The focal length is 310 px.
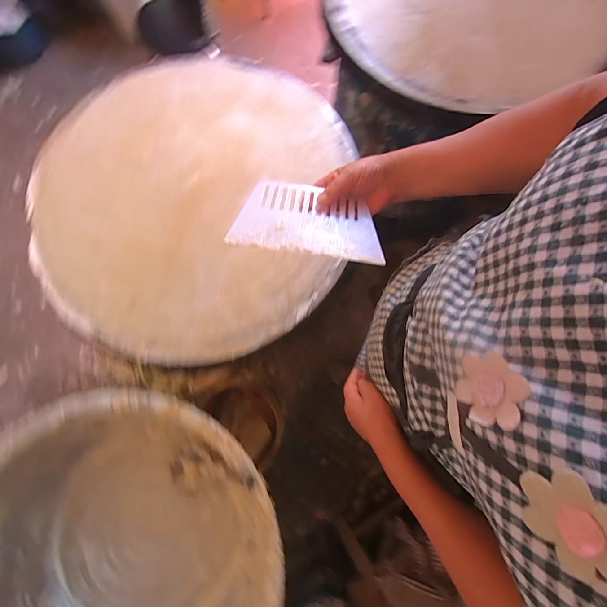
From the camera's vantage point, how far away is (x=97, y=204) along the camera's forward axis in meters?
0.543

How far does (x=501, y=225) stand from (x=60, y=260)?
2.113 ft

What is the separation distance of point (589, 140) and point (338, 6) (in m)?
0.763

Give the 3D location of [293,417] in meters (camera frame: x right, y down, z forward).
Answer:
(-0.037, 0.437, 1.174)

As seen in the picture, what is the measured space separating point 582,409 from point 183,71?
2.742 ft

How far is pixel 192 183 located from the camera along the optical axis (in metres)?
0.573

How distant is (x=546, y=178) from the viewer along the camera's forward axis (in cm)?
19.1

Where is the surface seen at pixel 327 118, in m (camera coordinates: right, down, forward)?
(0.048, -0.378, 0.623)

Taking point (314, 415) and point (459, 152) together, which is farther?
point (314, 415)

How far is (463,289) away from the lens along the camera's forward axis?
241mm

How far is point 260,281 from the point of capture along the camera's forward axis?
1.775 feet

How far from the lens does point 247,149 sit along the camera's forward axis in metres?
0.596

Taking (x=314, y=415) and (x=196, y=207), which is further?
(x=314, y=415)

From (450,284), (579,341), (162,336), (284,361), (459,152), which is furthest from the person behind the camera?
(284,361)

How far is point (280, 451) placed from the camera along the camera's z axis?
1128 mm

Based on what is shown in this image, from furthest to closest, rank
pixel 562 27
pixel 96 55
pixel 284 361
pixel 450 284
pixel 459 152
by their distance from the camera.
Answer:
pixel 96 55 → pixel 284 361 → pixel 562 27 → pixel 459 152 → pixel 450 284

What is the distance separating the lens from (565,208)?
0.553ft

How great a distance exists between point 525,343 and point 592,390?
35mm

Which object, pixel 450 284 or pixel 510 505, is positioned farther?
pixel 450 284

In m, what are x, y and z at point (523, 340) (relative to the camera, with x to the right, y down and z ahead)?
(0.125, 0.021, 0.173)

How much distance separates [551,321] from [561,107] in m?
0.265

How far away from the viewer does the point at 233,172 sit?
584 mm

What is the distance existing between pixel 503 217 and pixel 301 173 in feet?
1.457
